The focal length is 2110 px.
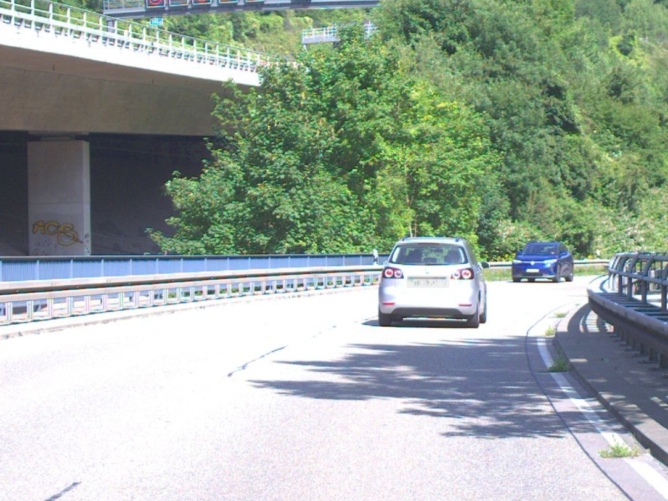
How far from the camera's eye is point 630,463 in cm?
1444

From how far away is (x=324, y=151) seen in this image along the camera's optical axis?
6873 centimetres

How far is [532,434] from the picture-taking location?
16724mm

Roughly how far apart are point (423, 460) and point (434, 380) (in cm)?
830

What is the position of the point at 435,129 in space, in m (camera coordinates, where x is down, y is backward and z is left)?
(-4.39, -77.27, -3.73)

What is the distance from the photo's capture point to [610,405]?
19.6 metres

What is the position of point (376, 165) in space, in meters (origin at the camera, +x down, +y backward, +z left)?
(-3.08, -76.86, -1.54)

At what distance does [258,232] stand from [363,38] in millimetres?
11572

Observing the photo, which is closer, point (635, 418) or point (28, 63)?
point (635, 418)

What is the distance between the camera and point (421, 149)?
77.2m

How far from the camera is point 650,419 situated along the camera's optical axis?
17.4m

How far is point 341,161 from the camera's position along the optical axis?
69.9 m

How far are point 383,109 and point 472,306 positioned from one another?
137 feet

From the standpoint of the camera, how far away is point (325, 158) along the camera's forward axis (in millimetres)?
68647

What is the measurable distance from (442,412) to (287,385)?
328 cm

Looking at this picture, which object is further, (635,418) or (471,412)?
(471,412)

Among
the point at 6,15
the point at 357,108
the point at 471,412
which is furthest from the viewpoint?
the point at 357,108

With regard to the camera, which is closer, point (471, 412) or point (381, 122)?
point (471, 412)

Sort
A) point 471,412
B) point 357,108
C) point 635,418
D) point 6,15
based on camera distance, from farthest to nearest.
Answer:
point 357,108, point 6,15, point 471,412, point 635,418

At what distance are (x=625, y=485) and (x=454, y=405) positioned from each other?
6300 millimetres

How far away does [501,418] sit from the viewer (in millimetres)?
18027

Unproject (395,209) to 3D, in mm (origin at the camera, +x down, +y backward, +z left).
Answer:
(-1546, -79436, -2336)

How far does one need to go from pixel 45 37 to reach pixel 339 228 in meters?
12.4
